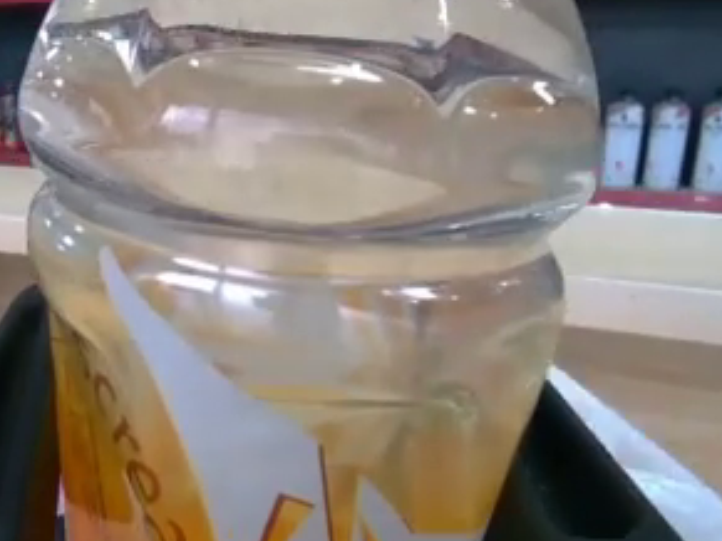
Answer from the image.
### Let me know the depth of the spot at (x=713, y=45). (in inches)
approx. 71in

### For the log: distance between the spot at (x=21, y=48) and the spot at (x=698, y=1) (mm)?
approx. 1453mm

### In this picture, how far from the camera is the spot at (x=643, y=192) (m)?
approx. 1.72m

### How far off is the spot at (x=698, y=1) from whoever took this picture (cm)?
approx. 178cm

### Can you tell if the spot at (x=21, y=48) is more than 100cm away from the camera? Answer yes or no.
yes

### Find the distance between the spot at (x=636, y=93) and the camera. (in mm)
approx. 1836mm

